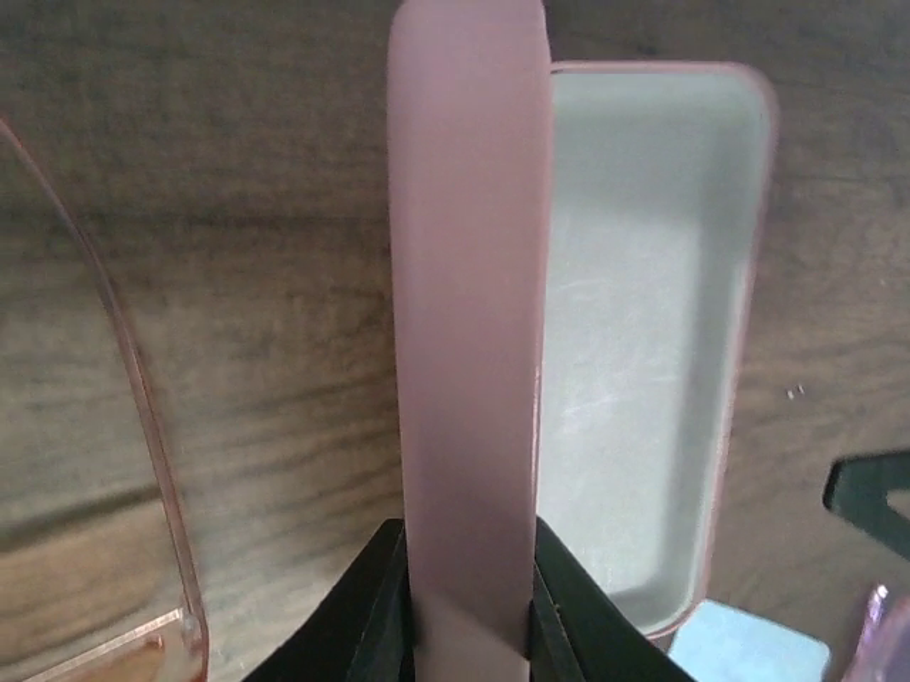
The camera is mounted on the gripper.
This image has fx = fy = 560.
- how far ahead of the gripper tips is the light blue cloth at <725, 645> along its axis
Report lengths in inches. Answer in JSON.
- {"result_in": 4.4}
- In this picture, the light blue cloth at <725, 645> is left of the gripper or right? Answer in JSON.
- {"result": "right"}
